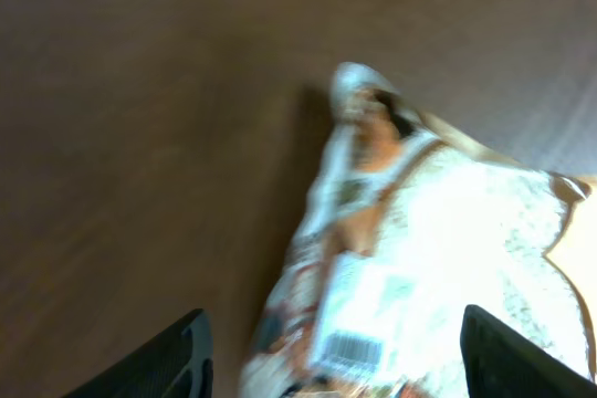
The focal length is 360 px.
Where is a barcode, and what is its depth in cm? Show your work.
Pixel: (353, 352)
Opposite edges: (326, 346), (381, 358)
Size in pixels = √((381 − 326)² + (358 − 346)²) = 56 px
Real size ≈ 2.4 cm
Depth = focal length × real size ÷ size in pixels = 360 × 2.4 ÷ 56 = 15.4 cm
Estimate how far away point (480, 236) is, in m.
0.167
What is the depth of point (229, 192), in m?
0.164
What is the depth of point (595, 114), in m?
0.200
